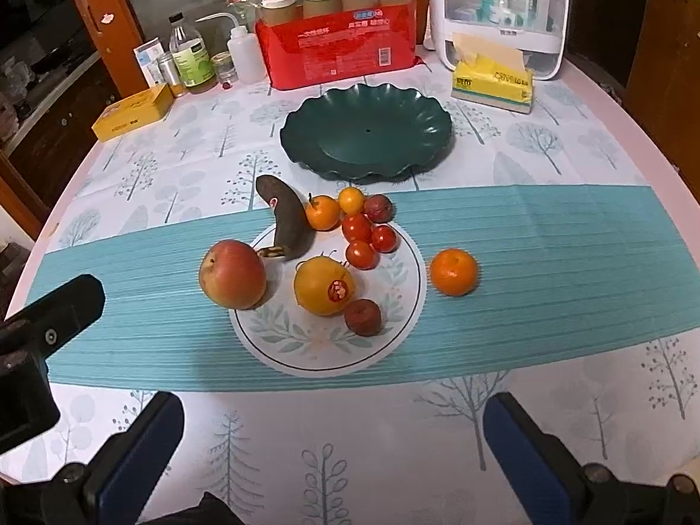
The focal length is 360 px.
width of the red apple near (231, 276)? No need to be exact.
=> 7 centimeters
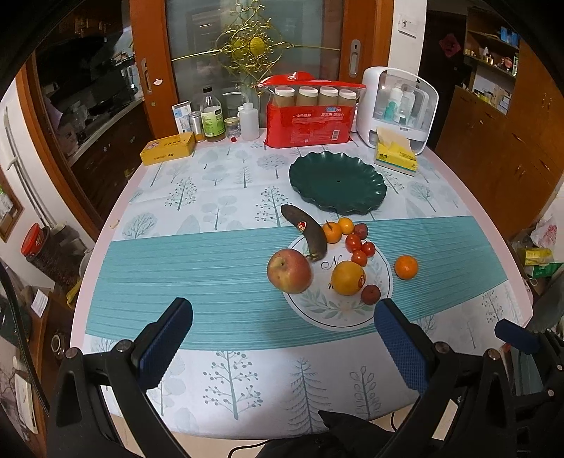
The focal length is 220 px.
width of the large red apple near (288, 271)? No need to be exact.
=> 7 centimeters
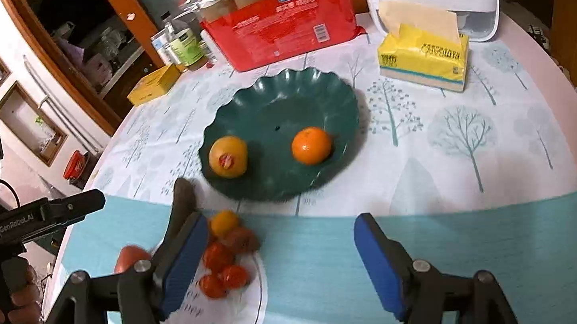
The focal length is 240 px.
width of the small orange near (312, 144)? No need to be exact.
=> 5 centimeters
